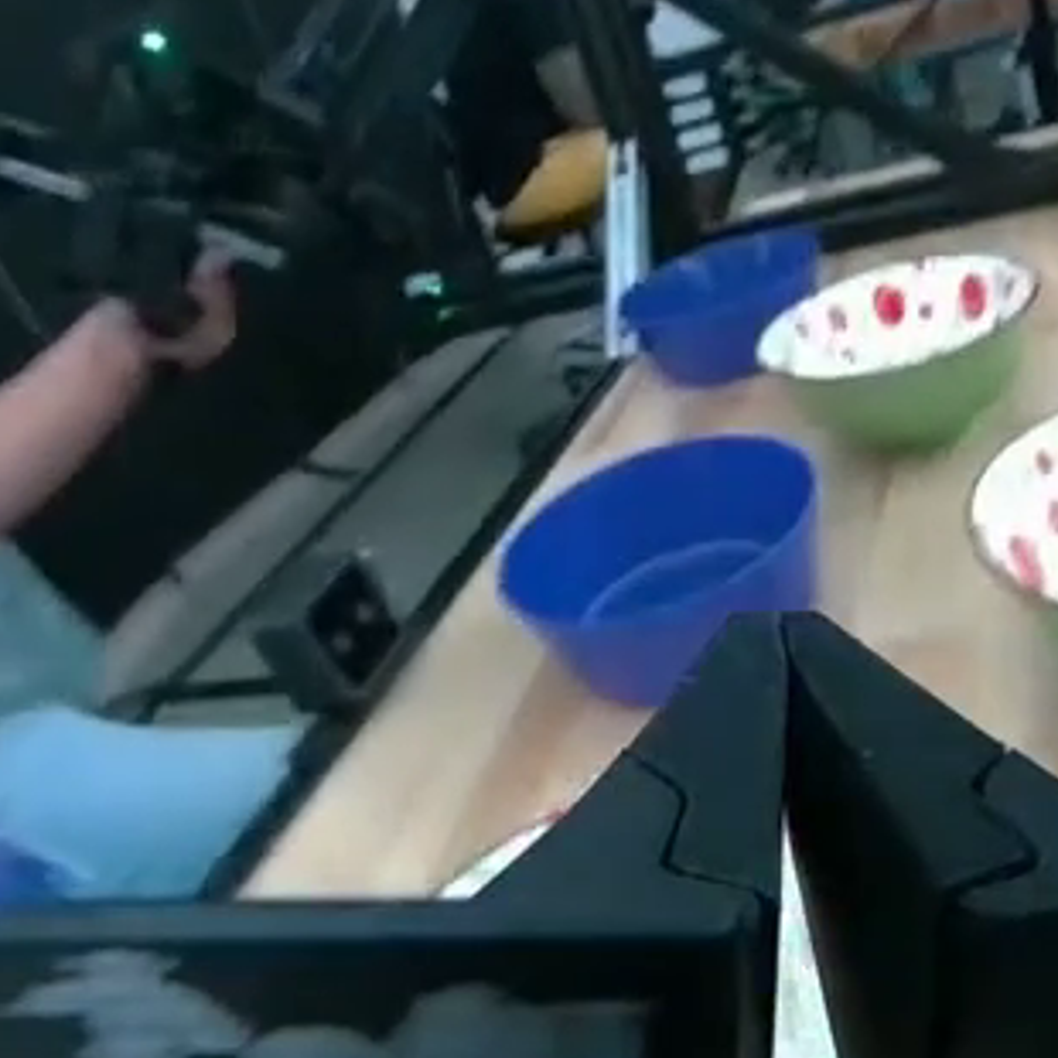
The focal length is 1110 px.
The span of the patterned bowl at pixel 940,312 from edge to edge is one hundred twelve millimetres.
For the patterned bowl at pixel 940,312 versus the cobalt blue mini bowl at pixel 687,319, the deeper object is the cobalt blue mini bowl.
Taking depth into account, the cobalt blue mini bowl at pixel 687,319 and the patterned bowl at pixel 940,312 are one hundred forty-one millimetres apart.
